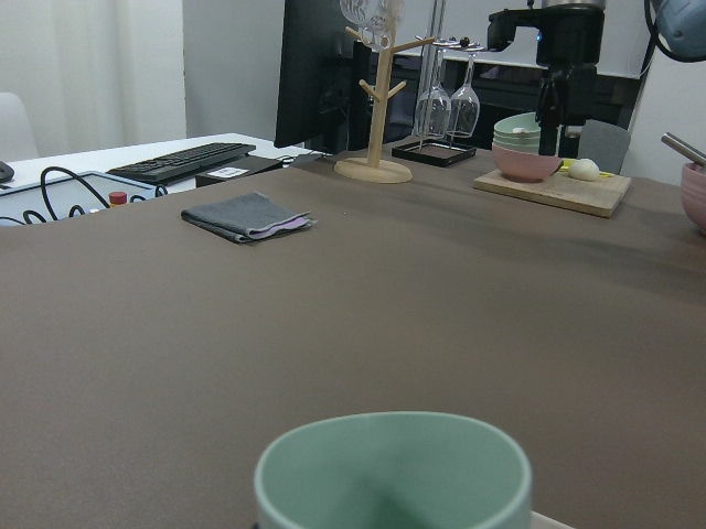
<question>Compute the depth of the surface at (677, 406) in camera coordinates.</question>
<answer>38.0 cm</answer>
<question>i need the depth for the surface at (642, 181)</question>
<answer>115.4 cm</answer>
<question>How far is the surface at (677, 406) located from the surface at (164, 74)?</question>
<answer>241.7 cm</answer>
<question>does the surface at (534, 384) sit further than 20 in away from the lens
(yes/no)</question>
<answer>No</answer>
